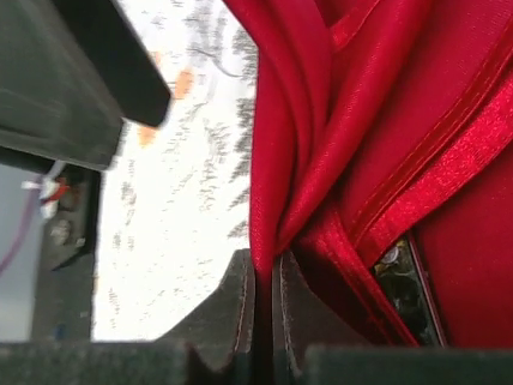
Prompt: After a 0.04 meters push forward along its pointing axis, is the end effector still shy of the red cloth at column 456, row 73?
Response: No

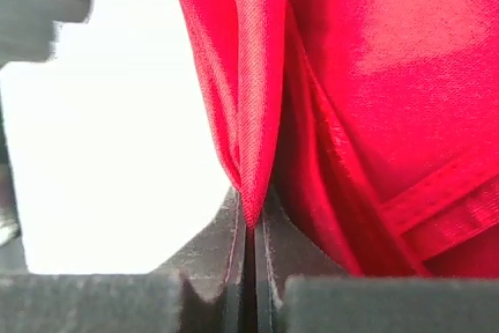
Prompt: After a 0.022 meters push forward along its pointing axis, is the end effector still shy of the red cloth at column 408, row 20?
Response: No

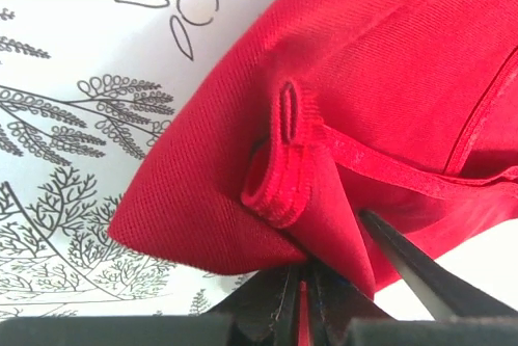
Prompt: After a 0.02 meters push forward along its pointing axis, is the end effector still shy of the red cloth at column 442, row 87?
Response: Yes

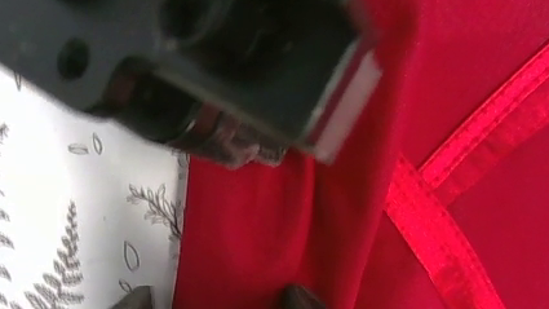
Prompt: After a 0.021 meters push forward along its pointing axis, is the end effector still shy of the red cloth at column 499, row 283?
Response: No

